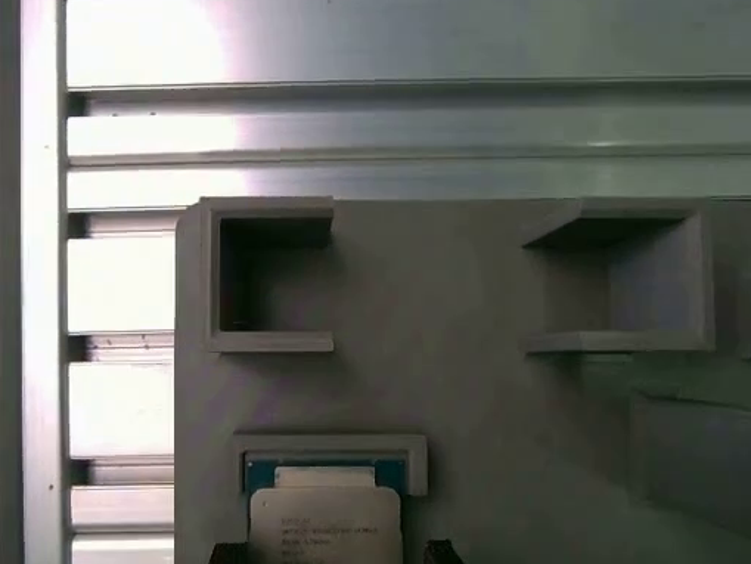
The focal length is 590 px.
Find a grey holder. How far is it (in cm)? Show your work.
Location: (633, 256)
Opposite edges: (553, 276), (710, 274)
Size in pixels = sqrt((710 - 553)^2 + (276 - 274)^2) = 157 px
Real size ≈ 4.6 cm
Distance from the camera = focal length * real size / size in pixels = 590 * 4.6 / 157 = 17.3 cm
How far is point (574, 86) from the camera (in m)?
0.19
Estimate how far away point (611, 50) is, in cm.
19.1
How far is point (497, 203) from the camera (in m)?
0.18
